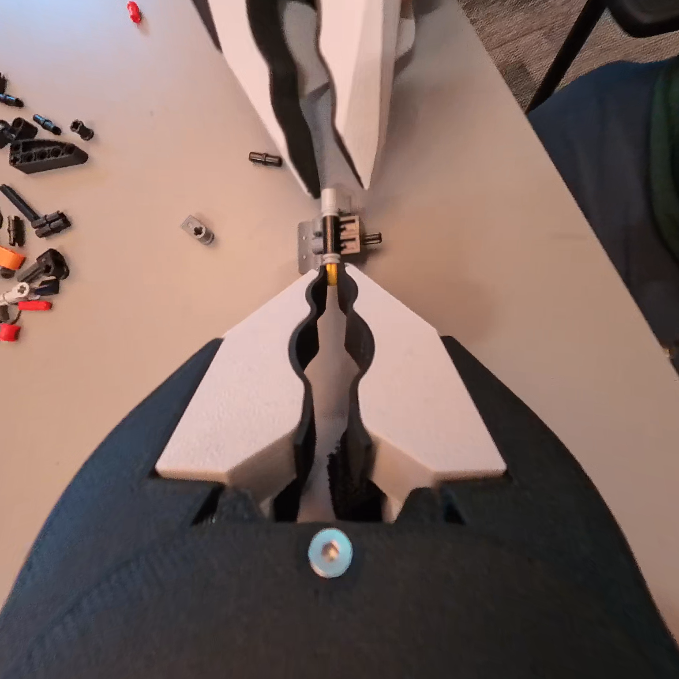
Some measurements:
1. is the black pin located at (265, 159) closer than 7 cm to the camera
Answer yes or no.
No
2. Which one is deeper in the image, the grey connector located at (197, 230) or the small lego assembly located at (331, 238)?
The grey connector
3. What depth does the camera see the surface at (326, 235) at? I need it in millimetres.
Approximately 142 mm
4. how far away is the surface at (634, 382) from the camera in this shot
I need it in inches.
Approximately 5.7 in
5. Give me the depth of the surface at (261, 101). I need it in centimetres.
Approximately 13.1 cm
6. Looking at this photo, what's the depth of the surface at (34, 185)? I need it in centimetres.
Approximately 18.3 cm
